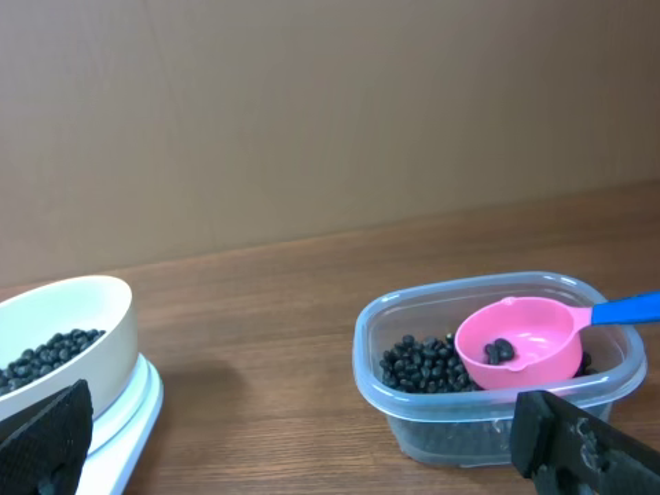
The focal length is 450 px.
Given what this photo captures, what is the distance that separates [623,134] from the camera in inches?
22.42

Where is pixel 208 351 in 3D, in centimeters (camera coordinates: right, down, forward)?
(-12.1, 10.3, 43.7)

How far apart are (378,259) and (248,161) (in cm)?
22.1

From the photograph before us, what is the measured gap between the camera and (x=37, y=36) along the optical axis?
21.09 inches

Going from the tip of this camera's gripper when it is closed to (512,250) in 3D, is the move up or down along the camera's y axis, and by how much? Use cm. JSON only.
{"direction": "up", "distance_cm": 3.1}

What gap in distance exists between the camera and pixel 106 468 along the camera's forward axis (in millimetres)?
299

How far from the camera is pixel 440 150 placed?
0.585 m

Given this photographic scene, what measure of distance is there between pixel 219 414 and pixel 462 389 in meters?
0.191

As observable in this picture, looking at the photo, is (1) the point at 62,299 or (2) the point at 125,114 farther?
(2) the point at 125,114

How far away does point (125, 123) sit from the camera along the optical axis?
58.0cm

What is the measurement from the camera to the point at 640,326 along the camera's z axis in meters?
0.361

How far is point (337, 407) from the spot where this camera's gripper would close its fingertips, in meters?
0.262

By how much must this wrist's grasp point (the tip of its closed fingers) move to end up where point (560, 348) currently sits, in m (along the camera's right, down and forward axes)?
(0.138, 0.024, 0.169)

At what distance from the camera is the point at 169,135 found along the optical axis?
0.586 m

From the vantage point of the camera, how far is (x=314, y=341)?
16.51 inches

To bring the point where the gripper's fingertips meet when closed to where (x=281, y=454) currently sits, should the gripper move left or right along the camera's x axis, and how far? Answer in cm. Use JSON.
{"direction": "left", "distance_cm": 3.0}

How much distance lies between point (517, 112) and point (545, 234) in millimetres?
160

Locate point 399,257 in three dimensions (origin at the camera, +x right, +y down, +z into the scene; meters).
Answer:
(0.081, 0.012, 0.535)

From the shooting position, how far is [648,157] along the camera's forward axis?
581mm

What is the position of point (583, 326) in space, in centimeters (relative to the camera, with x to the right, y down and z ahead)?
(14.7, 4.6, 26.5)

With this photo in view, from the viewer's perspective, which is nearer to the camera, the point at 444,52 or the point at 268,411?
the point at 268,411

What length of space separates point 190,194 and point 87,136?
0.157m

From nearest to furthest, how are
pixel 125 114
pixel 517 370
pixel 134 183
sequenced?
1. pixel 517 370
2. pixel 125 114
3. pixel 134 183

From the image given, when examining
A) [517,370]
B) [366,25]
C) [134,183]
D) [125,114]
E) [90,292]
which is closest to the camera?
[517,370]

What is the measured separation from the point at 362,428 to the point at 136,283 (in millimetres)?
417

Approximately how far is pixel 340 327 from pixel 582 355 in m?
0.210

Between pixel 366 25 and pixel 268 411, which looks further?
pixel 366 25
